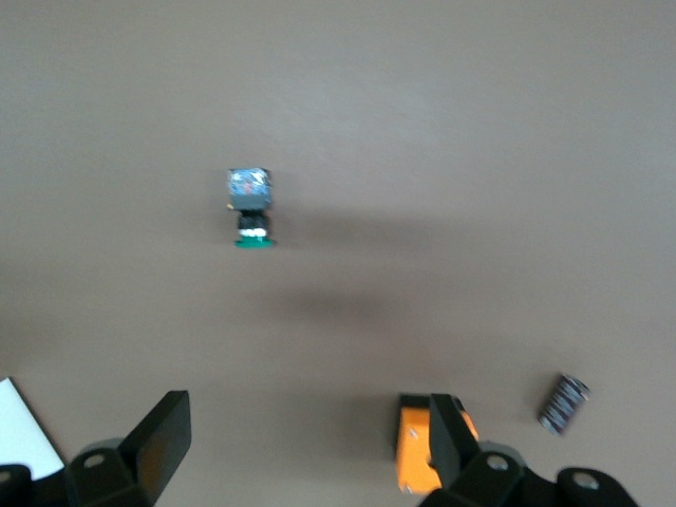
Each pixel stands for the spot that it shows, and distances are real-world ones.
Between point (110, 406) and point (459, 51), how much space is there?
0.55 meters

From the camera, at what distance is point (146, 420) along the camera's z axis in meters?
0.13

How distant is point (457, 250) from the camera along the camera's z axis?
436 mm

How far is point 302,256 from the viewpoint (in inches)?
17.29

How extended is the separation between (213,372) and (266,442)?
0.11 metres

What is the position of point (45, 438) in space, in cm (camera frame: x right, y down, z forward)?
(-35.3, 22.0, 48.6)

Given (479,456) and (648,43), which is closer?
(479,456)

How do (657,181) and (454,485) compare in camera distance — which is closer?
(454,485)

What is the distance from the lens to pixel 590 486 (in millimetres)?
93

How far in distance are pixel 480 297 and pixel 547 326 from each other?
86 millimetres

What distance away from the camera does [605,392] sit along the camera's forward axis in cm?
47.0

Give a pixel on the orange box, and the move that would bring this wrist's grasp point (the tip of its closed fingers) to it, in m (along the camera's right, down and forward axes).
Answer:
[415, 456], offset (0.089, 0.150, 0.259)

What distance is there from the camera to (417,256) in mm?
438

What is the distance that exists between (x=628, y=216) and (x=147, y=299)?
0.53 metres

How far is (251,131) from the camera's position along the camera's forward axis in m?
0.41

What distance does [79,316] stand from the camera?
45.6 centimetres

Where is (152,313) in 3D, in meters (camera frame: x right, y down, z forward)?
(-0.210, 0.065, 0.454)

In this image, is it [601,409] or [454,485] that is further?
[601,409]
